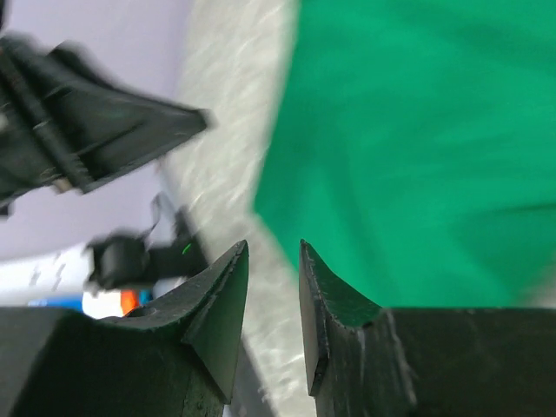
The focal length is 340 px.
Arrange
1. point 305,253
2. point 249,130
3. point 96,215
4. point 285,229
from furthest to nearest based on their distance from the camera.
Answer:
point 96,215
point 249,130
point 285,229
point 305,253

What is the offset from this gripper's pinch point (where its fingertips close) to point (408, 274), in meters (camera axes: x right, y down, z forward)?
(0.079, 0.022, 0.053)

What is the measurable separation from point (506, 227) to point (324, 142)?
0.142 metres

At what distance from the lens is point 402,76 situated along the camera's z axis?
0.655 ft

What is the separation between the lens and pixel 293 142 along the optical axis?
0.300m

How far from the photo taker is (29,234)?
70.4 cm

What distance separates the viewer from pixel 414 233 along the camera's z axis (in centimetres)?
19.7

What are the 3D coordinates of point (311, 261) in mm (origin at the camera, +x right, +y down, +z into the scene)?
(9, 18, 114)

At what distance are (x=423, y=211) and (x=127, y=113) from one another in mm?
194

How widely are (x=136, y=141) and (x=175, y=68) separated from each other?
46.0 cm

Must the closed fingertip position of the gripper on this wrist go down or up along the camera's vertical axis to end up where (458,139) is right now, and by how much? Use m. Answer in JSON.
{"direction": "up", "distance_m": 0.053}

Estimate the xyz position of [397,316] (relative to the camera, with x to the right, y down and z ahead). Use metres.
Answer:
(0.011, 0.011, 0.033)

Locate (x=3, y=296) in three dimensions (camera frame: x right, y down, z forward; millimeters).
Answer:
(-358, 114, 429)

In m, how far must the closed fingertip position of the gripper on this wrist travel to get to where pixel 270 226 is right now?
0.189

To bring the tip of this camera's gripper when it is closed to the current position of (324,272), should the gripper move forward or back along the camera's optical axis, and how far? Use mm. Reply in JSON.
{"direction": "back", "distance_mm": 44}

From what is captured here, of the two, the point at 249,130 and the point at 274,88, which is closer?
the point at 274,88

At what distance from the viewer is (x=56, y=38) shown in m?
0.529

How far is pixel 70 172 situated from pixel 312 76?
190mm

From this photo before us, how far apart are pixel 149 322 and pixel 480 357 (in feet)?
0.174

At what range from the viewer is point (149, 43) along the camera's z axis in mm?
589

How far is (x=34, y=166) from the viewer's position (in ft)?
0.766

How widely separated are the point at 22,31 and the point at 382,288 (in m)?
0.626

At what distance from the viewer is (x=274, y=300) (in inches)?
13.79

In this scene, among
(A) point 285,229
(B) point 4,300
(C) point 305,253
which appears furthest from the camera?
(B) point 4,300

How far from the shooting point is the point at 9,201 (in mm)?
257

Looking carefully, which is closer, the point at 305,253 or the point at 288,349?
the point at 305,253

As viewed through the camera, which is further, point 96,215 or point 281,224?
point 96,215
